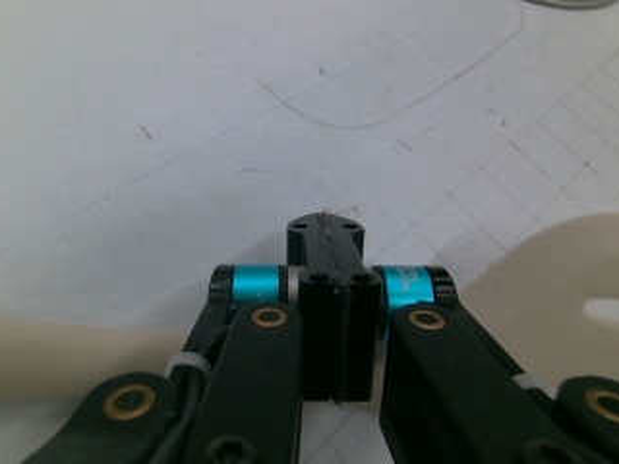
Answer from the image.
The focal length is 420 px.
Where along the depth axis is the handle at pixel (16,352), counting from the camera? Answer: 83 mm
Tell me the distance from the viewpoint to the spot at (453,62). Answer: 168 mm
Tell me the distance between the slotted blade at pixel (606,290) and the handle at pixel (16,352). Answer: 147 mm
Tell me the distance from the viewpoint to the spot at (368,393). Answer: 80 mm
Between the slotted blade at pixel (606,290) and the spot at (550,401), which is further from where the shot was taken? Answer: the slotted blade at pixel (606,290)
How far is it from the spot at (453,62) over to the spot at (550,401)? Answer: 142 mm
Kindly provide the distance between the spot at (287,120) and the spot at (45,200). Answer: 73 mm
